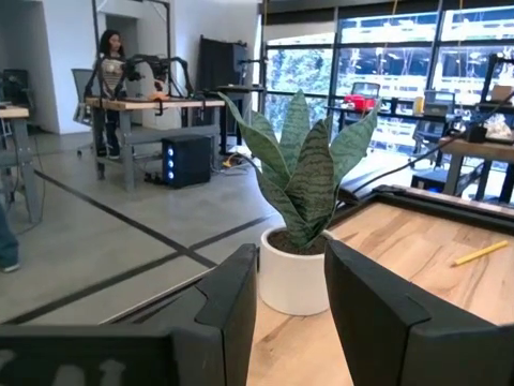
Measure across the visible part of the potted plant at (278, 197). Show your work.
Physical span ≈ 23.5 cm
Edge pixels: (259, 283), (302, 92)
Span in the image = √((302 - 259)² + (283 - 92)²) = 196 px
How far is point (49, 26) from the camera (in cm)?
467.5
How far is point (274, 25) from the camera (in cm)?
490.6
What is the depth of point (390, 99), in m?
4.302
